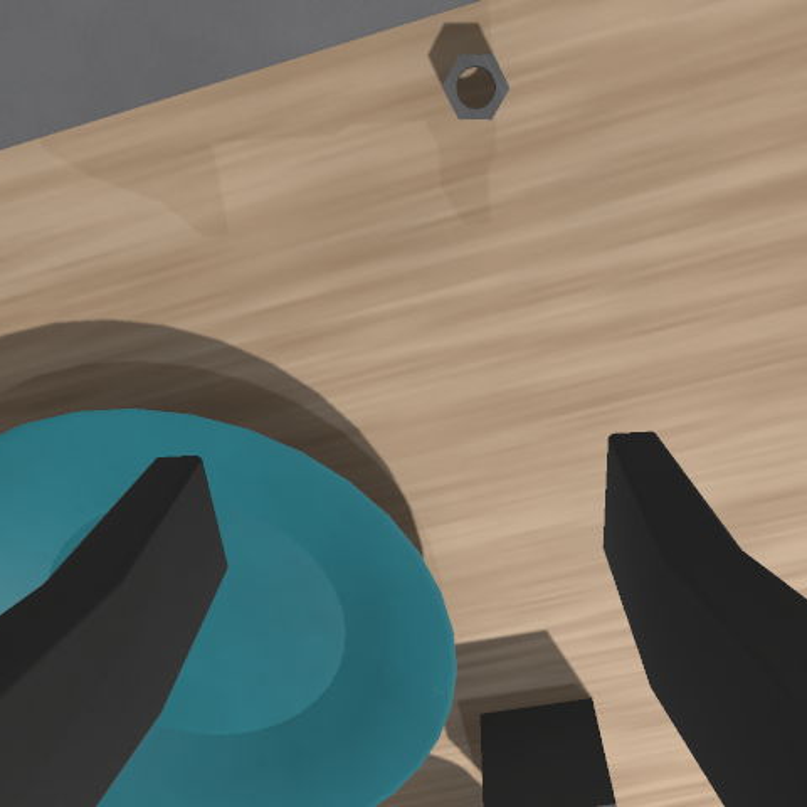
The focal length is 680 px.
The end effector reaches the nut with its fingertips after moving 0.02 meters right, 0.07 meters up and 0.11 meters forward.
The fingertips will meet the cube after a gripper-frame move of 0.04 meters right, 0.17 meters down and 0.08 meters forward.
The remaining forward travel before the fingers are even with the plate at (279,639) is 0.11 meters.
Getting the TCP in line with the plate takes 0.06 meters left and 0.13 meters down.
Measured against the claw, the spot at (49,315) lies left.
